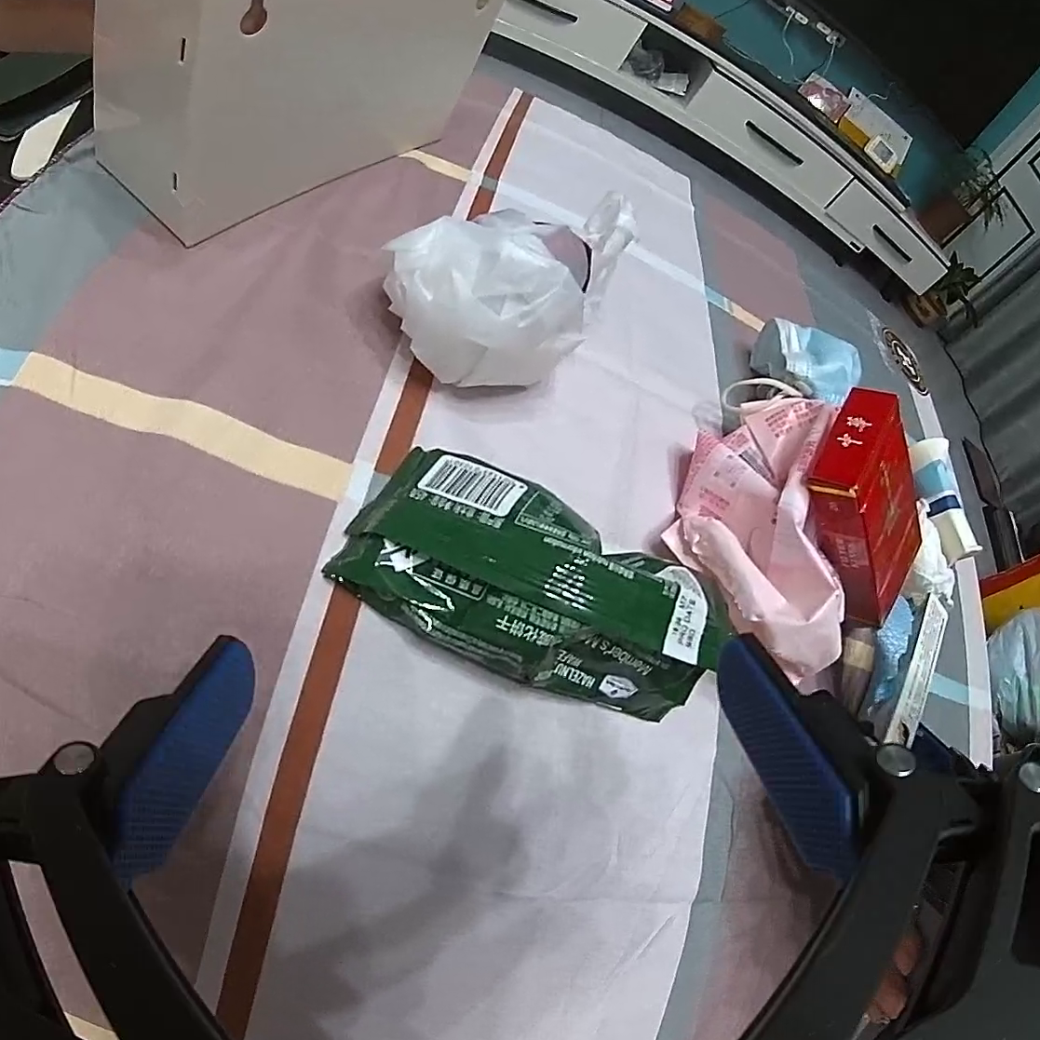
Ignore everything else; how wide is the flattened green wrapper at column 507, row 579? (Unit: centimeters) 5.3 cm
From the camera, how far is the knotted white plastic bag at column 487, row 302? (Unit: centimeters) 18.0 cm
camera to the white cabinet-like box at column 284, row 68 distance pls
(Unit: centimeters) 16.2 cm
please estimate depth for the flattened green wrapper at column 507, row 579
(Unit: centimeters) 15.8 cm
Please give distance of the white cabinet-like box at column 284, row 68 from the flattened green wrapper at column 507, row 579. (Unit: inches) 7.8 in
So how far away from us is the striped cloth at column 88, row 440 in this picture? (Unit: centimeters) 15.4 cm
